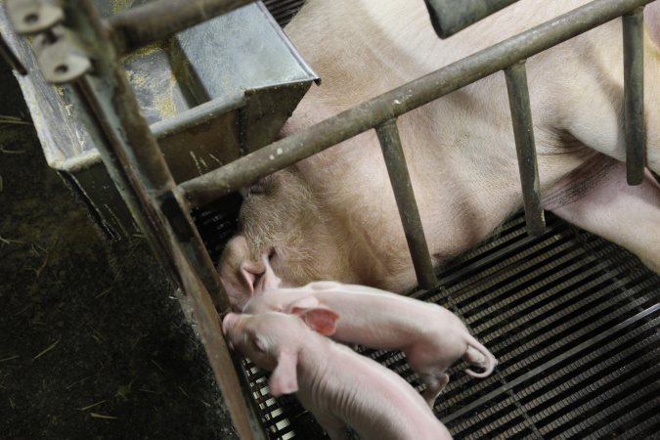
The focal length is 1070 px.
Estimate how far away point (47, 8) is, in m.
1.008
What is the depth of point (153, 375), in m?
1.781
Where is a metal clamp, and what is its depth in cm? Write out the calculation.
Location: (61, 56)
Edge pixels: (44, 33), (76, 78)
Size in the image = √((76 - 44)² + (78 - 33)²) = 55 px
Actual size ≈ 5.3 cm
Distance = focal length × actual size / size in the image = 1070 × 5.3 / 55 = 103.1 cm
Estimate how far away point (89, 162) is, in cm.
141.3
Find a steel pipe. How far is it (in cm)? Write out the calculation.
Location: (634, 95)
Edge pixels: (634, 11), (636, 183)
Size in the image = √((636 - 634)² + (183 - 11)²) = 172 px
Actual size ≈ 22.8 cm
Distance = focal length × actual size / size in the image = 1070 × 22.8 / 172 = 141.8 cm
